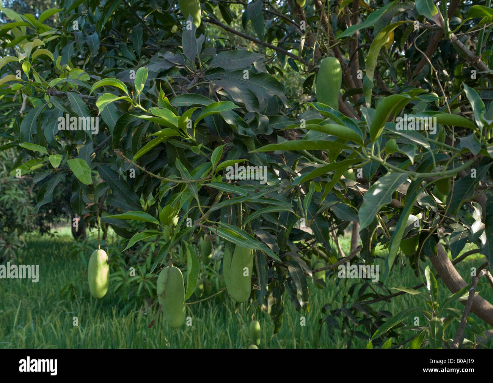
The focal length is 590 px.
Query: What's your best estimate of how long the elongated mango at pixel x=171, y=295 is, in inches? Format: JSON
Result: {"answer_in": 5.3}
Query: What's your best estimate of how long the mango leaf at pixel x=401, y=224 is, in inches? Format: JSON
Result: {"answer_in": 7.3}
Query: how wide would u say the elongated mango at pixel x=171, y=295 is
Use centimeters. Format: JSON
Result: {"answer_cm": 5.8}
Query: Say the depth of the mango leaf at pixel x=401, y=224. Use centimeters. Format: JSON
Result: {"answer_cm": 99.3}
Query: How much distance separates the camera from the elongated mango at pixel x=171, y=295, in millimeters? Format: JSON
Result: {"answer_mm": 1287}
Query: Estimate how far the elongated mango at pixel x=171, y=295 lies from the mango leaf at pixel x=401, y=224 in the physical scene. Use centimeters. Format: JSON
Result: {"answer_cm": 54.3}
